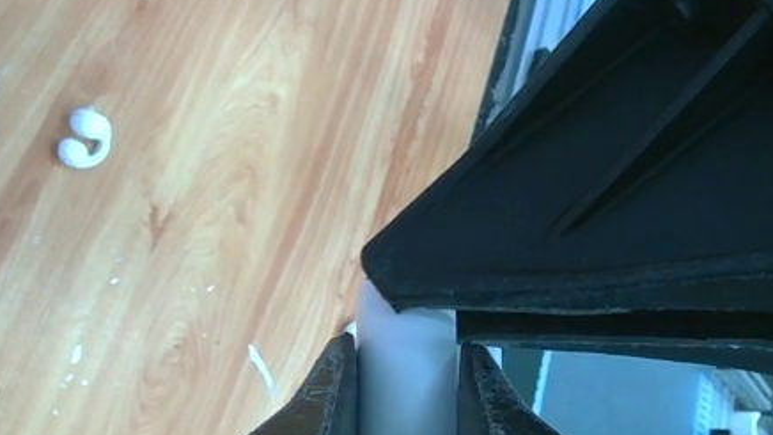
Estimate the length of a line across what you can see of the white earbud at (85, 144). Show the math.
Actual span ≈ 2.7 cm
Edges: (75, 167), (99, 113)
Apparent span = √((99 - 75)² + (167 - 113)²) = 59 px
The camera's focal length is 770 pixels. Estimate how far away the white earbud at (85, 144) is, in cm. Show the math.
Depth = focal length × actual span / apparent span = 770 × 2.7 / 59 = 35.2 cm
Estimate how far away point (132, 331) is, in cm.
37.0
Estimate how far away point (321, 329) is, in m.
0.465
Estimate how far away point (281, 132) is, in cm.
45.3
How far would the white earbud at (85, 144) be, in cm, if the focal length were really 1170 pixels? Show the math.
Depth = focal length × actual span / apparent span = 1170 × 2.7 / 59 = 53.5 cm
